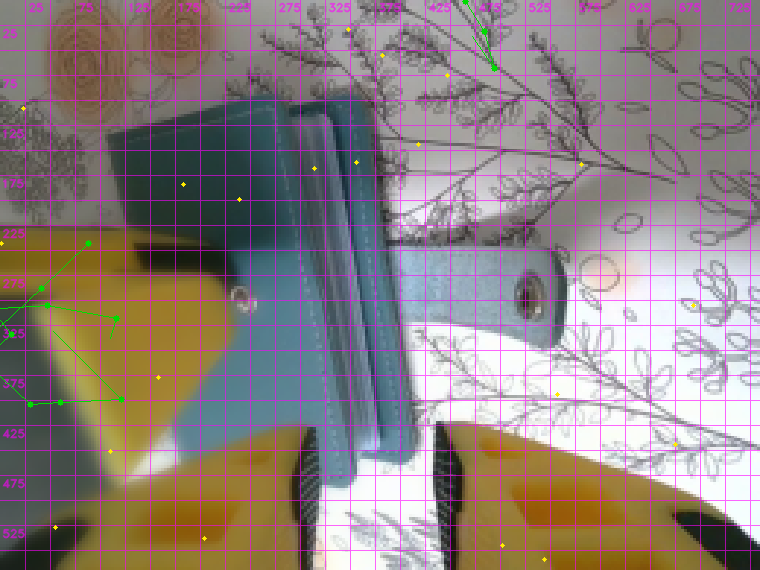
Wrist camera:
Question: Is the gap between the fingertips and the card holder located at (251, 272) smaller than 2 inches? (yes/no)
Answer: No

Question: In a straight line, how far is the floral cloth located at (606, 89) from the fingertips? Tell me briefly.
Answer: The fingertips are 3.7 inches from the floral cloth located at (606, 89).

